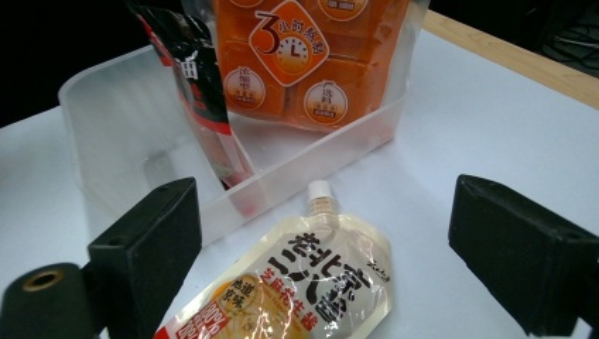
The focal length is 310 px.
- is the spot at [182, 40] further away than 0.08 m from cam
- yep
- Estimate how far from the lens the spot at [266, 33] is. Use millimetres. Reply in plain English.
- The distance from the camera to the spot at [266, 33] is 225 mm.
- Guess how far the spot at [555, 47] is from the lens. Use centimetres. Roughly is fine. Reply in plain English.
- The spot at [555, 47] has a depth from the camera of 142 cm.
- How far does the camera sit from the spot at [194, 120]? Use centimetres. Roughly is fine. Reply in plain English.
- The depth of the spot at [194, 120] is 20 cm.
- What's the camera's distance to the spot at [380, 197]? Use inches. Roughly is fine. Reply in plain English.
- The z-distance from the camera to the spot at [380, 197] is 9 in.
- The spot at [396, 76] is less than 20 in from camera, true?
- yep
